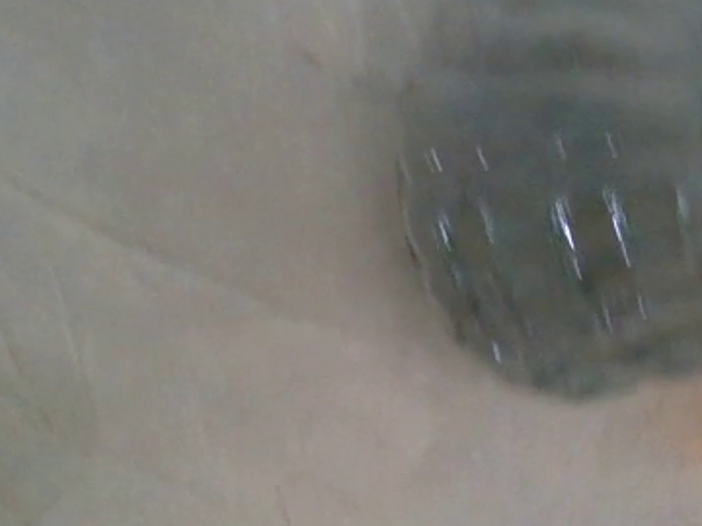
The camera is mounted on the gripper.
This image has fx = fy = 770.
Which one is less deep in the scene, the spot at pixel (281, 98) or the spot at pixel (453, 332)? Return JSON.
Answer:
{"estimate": "spot at pixel (281, 98)"}
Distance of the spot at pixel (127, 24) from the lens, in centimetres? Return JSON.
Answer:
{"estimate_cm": 14}
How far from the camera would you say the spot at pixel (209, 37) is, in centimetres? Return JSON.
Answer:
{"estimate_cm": 14}
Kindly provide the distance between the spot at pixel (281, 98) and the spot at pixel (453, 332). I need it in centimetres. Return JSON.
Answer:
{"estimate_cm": 7}
